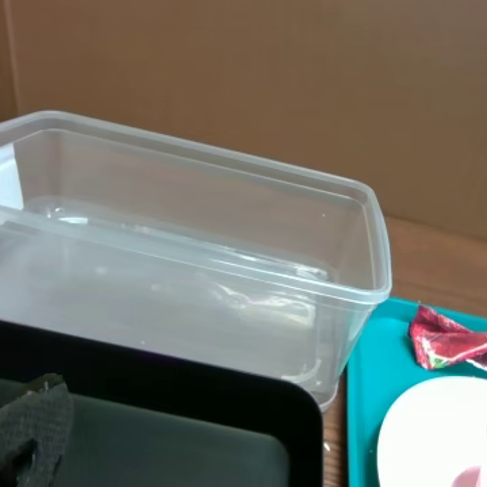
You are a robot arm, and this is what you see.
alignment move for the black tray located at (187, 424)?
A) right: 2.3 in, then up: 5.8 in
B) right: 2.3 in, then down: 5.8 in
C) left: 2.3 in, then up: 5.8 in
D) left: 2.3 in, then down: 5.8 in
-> D)
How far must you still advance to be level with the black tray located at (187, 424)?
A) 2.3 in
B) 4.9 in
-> B)
